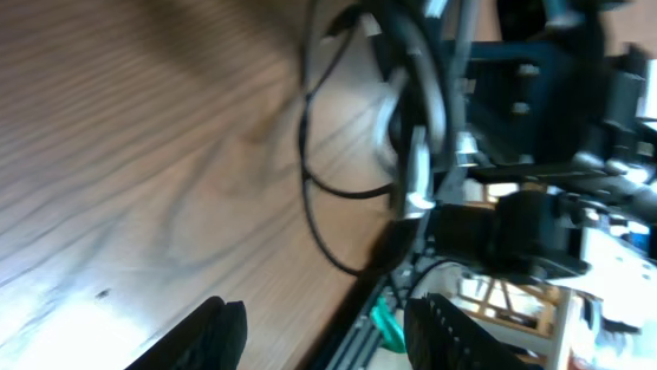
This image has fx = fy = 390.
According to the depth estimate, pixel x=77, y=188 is 7.3 inches from the camera.
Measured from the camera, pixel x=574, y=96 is 7.2 inches away.
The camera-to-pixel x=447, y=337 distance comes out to 2.9 inches.
